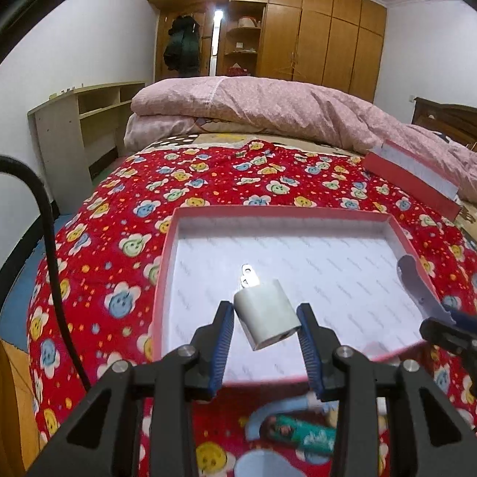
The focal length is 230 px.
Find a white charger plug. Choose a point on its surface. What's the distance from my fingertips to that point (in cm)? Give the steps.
Where the fingertips would meet: pixel (262, 309), depth ≈ 13.1 cm
White charger plug: pixel (267, 316), depth ≈ 10.5 cm
Forward = object depth − fingertip depth = 10.5 − 13.1 = -2.6 cm
Right of the fingertips ≈ 0.2 cm
Down from the fingertips ≈ -0.3 cm
Straight-line distance = √(forward² + right² + down²) = √((-2.6)² + 0.2² + (-0.3)²) = 2.6 cm
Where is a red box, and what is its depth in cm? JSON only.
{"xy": [166, 257], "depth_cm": 19.3}
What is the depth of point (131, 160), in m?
0.436
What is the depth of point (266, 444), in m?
0.126
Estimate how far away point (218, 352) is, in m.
0.085
